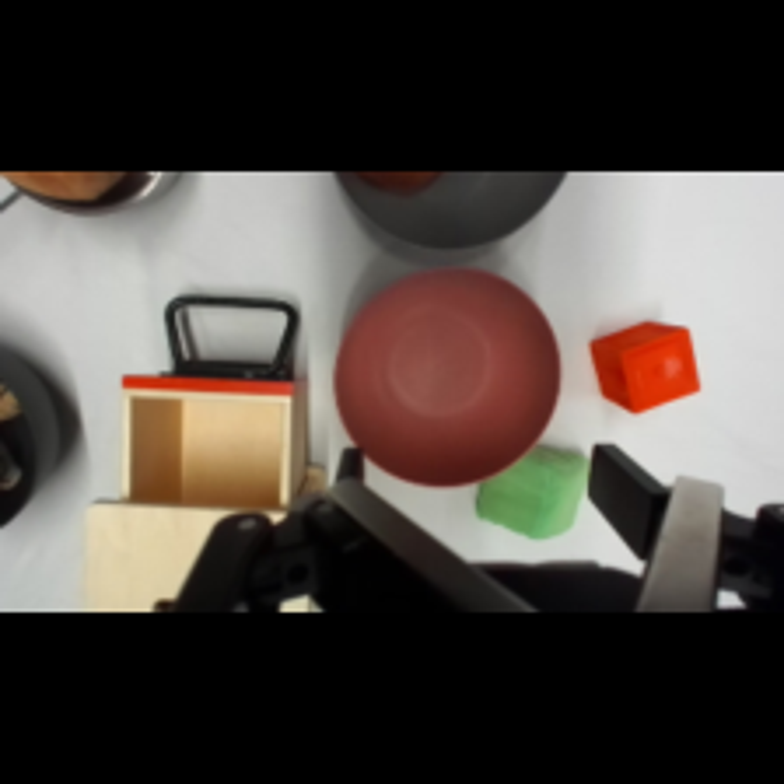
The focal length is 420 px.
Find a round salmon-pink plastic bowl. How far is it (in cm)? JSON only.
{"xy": [446, 376], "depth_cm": 38.3}
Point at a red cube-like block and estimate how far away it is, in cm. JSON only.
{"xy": [642, 369], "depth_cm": 33.6}
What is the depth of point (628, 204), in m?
0.355
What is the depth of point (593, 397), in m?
0.399
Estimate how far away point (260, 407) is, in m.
0.379
